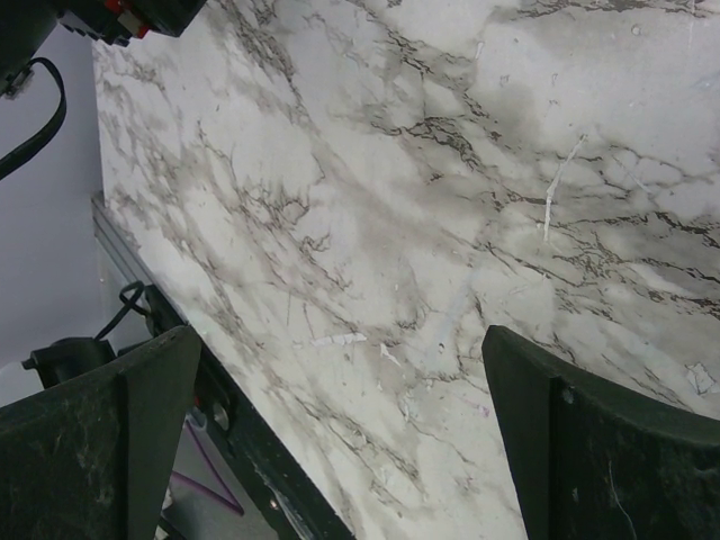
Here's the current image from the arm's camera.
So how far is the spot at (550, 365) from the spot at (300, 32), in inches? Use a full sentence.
The 3D distance between the spot at (550, 365) and the spot at (300, 32) comes to 9.4 in.
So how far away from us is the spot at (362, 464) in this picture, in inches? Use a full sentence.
The range from the camera to the spot at (362, 464) is 13.3 in.
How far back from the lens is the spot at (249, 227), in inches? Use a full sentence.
From the viewpoint of this photo, the spot at (249, 227) is 14.6 in away.
